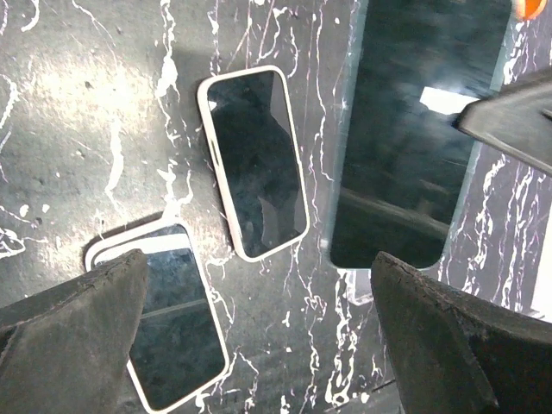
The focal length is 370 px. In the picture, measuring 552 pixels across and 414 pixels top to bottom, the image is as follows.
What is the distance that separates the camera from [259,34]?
294 millimetres

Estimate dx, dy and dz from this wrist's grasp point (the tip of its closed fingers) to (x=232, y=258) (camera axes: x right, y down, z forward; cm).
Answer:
(-3.0, 2.5, 16.8)

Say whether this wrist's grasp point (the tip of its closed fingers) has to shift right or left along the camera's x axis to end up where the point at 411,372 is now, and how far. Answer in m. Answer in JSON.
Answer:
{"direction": "right", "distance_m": 0.046}

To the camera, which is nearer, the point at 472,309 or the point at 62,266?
the point at 472,309

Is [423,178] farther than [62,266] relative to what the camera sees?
No

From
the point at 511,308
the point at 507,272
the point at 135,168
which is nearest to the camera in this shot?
the point at 135,168

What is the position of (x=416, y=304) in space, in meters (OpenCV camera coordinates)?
(0.039, 0.027, 0.105)

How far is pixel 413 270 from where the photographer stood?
116 mm

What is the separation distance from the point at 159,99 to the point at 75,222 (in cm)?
10.1

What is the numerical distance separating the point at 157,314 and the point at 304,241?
153 millimetres

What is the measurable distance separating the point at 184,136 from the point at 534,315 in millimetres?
798

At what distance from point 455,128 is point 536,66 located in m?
0.52

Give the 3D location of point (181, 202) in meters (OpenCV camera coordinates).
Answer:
(-0.072, -0.004, 0.281)

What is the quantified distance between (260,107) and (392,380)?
16.15 inches

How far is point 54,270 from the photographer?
0.784 feet

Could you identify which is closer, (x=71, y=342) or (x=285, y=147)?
(x=71, y=342)

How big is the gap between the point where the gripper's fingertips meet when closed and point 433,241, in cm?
10.2

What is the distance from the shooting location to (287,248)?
0.35 metres

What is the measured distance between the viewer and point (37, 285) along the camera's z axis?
23.5 centimetres

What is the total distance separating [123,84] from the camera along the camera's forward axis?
0.24 metres

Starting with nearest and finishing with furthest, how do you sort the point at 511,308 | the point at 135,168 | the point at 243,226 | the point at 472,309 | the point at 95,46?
the point at 472,309, the point at 95,46, the point at 135,168, the point at 243,226, the point at 511,308

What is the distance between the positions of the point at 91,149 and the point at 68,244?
2.54 inches

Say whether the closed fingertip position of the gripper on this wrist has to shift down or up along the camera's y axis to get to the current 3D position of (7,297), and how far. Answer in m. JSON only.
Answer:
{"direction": "down", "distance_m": 0.038}

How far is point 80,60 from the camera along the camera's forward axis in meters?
0.23

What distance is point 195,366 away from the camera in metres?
0.30

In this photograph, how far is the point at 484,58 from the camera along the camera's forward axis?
168mm

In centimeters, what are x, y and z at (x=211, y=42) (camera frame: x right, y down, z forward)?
(-4.7, -12.0, 27.2)
